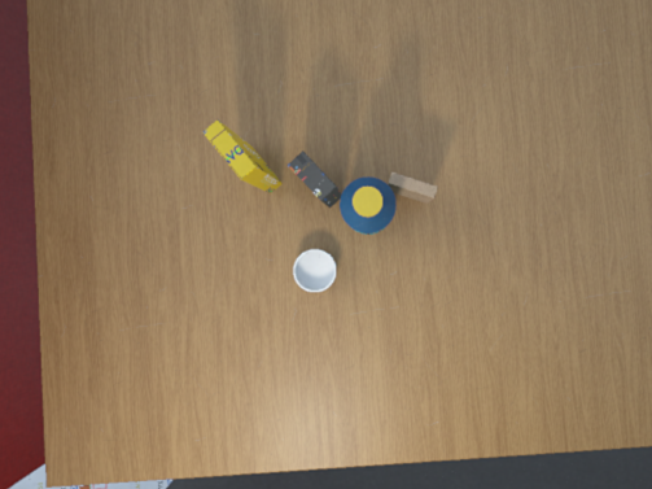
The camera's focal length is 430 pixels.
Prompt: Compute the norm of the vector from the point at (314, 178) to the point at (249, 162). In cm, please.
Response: Roughly 6.9cm.

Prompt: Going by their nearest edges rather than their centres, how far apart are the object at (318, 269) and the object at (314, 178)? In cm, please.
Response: Roughly 5.5cm.

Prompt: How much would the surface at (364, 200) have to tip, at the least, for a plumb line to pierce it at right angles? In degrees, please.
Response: Roughly 0 degrees.

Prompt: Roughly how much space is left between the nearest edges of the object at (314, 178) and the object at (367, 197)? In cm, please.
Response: Roughly 0.8cm.

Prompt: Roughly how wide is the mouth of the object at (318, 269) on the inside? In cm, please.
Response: Roughly 4.9cm.

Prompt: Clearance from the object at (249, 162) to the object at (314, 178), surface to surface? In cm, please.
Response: Roughly 2.7cm.

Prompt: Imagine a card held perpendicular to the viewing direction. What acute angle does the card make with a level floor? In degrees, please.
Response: Roughly 6 degrees.

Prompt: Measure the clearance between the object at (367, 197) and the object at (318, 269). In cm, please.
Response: Roughly 4.4cm.

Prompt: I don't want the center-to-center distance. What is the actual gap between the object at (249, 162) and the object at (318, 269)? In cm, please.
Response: Roughly 9.1cm.

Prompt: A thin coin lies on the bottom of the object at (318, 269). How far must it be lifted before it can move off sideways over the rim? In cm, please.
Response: Roughly 1.8cm.

